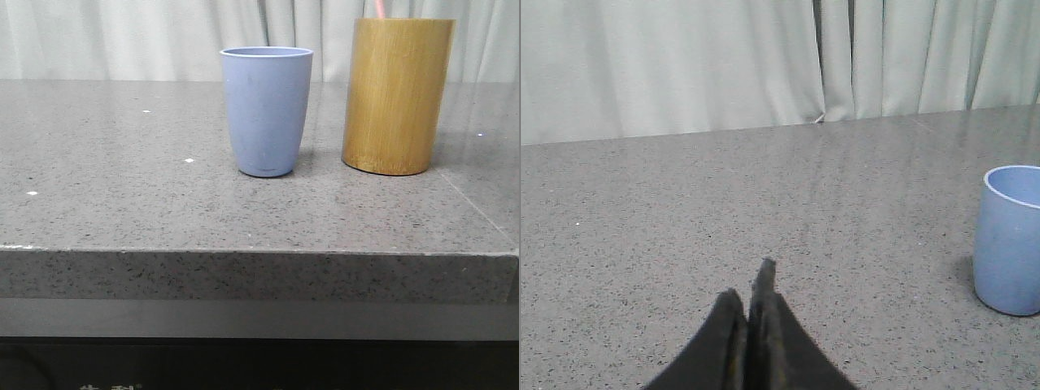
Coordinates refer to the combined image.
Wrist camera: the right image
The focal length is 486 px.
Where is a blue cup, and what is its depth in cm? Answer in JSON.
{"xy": [1023, 240], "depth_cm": 35.8}
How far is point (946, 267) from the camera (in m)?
0.464
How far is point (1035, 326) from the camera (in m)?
0.390
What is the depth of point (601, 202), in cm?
59.3
